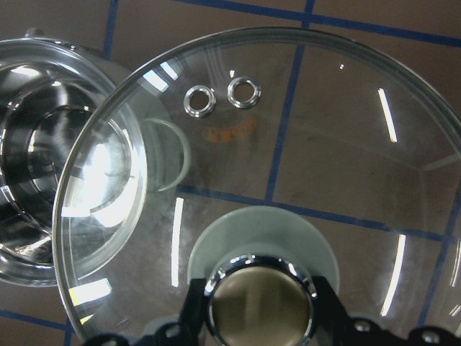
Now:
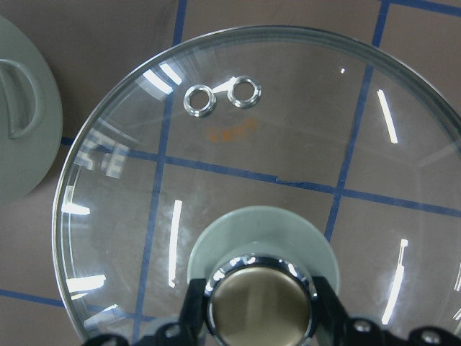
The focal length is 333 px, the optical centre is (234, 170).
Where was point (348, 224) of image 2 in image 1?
out of view
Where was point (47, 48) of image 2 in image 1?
hidden
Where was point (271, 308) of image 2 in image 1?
moved
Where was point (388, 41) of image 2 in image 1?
out of view
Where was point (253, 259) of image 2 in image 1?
moved
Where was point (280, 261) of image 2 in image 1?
moved
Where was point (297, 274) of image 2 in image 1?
moved
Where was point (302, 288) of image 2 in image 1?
moved
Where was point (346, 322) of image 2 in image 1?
on the gripper
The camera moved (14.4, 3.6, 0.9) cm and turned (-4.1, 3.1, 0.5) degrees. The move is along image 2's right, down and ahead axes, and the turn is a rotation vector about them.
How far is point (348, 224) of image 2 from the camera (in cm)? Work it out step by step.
In image 1: out of view, so can't triangulate
Estimated depth ≈ 44.5 cm
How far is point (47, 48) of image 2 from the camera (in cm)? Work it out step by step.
In image 1: hidden, so can't triangulate
Estimated depth ≈ 41.2 cm
